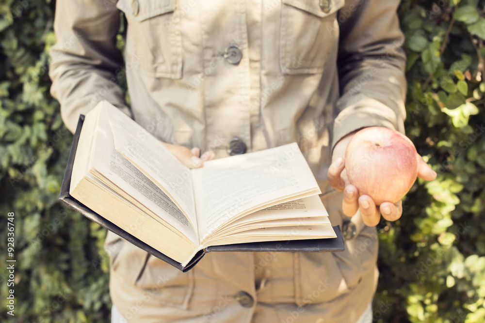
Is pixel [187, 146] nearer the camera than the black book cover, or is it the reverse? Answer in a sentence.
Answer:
When pixel [187, 146] and the black book cover are compared by distance to the camera, the closer is the black book cover.
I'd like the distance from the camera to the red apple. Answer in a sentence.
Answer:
The distance from the camera to the red apple is 23.5 inches.
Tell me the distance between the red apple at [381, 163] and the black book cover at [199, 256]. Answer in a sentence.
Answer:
The straight-line distance between the red apple at [381, 163] and the black book cover at [199, 256] is 8.6 inches.
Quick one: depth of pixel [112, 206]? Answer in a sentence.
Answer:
From the viewpoint of this photo, pixel [112, 206] is 21.4 inches away.
